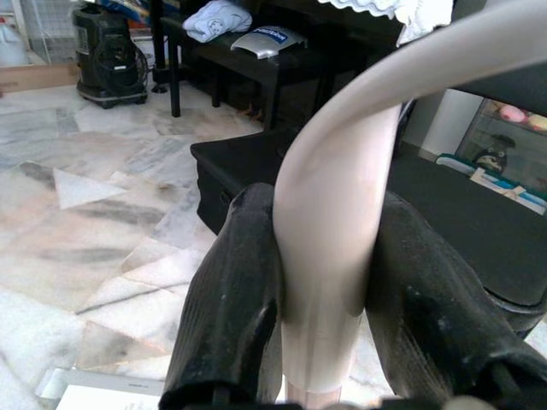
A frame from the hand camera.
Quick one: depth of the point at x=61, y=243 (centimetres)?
93.8 centimetres from the camera.
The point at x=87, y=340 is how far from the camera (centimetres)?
Around 74.4 centimetres.
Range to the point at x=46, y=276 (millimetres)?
That's 854 millimetres.
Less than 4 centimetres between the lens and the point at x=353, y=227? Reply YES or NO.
NO.
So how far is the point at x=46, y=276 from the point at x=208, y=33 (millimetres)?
Around 914 millimetres.
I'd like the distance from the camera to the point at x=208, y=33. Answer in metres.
I'd say 1.209 metres.
